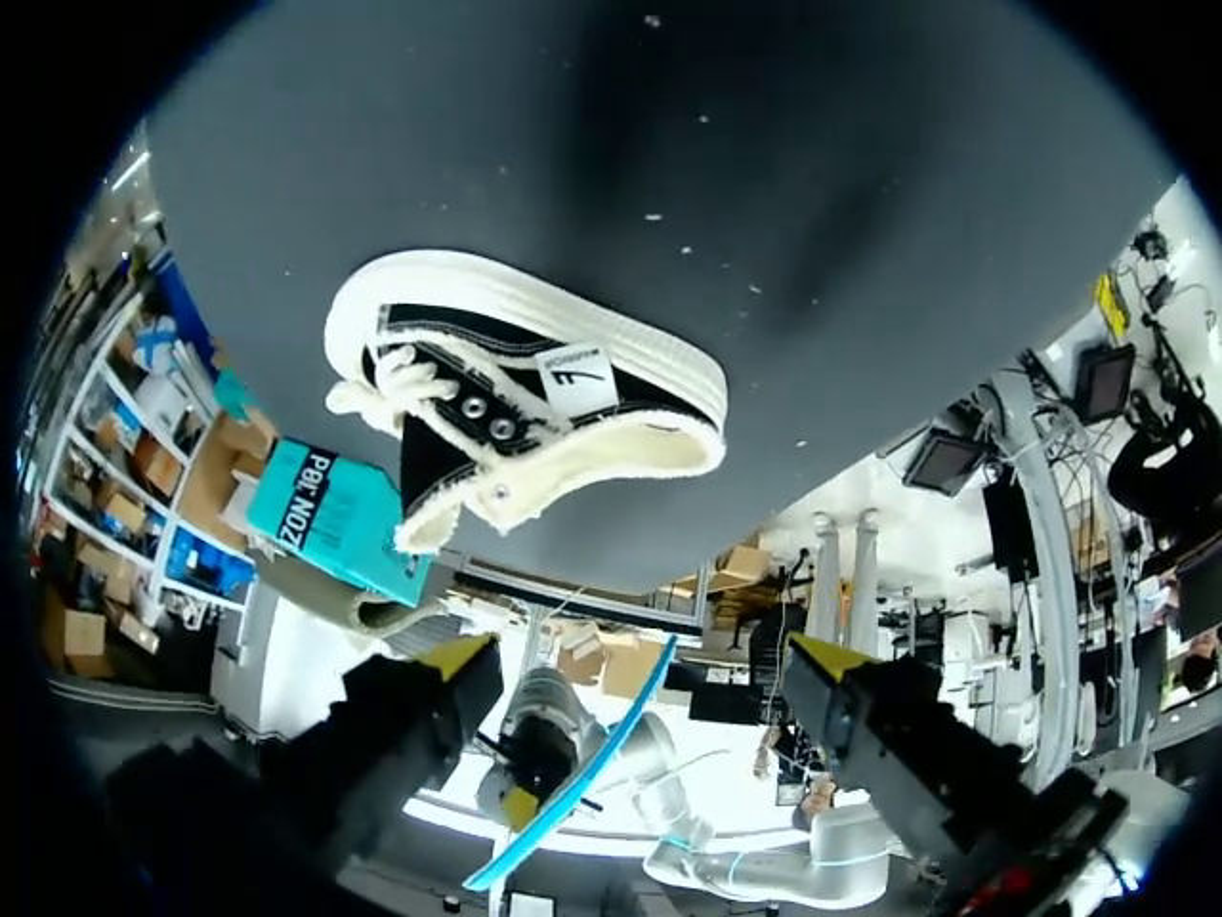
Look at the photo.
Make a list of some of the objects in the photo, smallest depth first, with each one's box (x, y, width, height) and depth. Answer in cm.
1. black and white sneaker: [325, 250, 402, 304], 17.6 cm
2. teal box: [248, 439, 184, 169], 41.8 cm
3. black monitor: [903, 428, 84, 69], 83.6 cm
4. cardboard box: [600, 634, 63, 65], 167.5 cm
5. cardboard box: [558, 648, 49, 38], 168.7 cm
6. cardboard box: [668, 543, 103, 55], 204.2 cm

